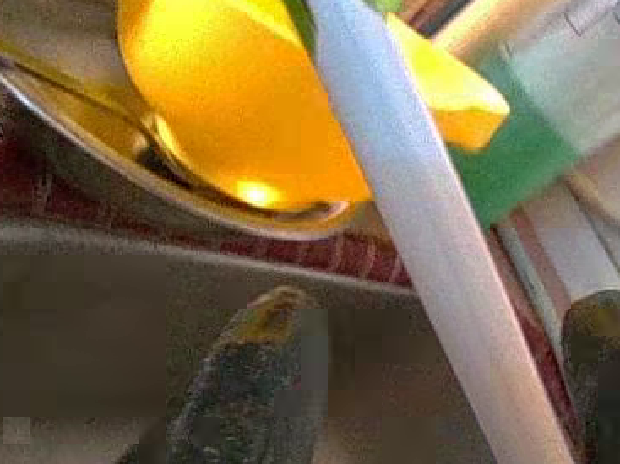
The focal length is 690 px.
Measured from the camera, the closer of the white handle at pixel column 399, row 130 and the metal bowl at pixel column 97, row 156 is the white handle.
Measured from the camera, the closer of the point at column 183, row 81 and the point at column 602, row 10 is the point at column 183, row 81.
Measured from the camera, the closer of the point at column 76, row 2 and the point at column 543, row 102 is the point at column 76, row 2.
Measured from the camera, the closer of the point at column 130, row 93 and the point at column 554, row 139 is the point at column 130, row 93.
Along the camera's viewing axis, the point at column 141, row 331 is 26.0 centimetres out.
